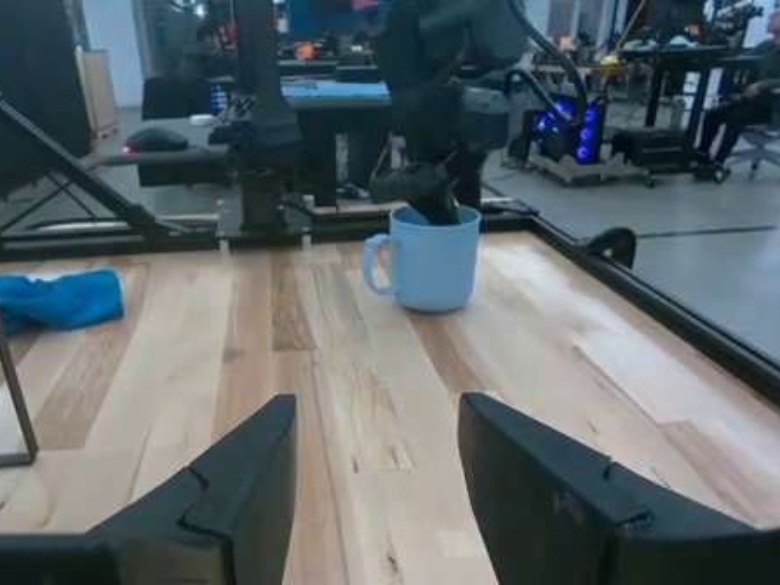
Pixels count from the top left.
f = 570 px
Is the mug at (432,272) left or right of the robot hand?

right

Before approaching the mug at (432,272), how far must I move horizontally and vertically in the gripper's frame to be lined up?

9.0 centimetres to the right, 9.3 centimetres down

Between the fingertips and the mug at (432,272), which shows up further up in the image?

the mug at (432,272)

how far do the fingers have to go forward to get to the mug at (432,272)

41.5 centimetres

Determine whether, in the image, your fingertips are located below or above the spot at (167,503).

above

